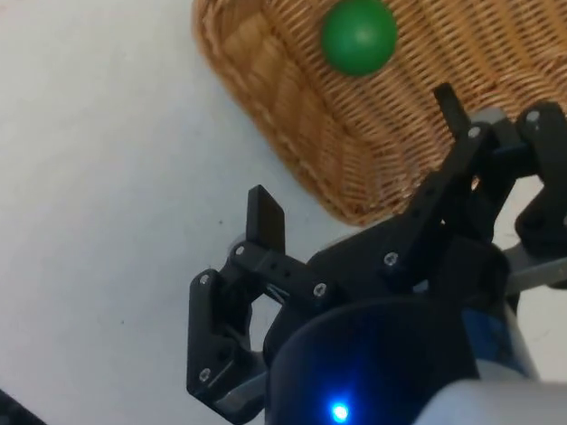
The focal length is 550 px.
Between the basket near (292, 114) and the surface at (494, 101), what's the distance? If something is missing from the image, reply 'not visible'.
Answer: Around 0.132 m, point to point.
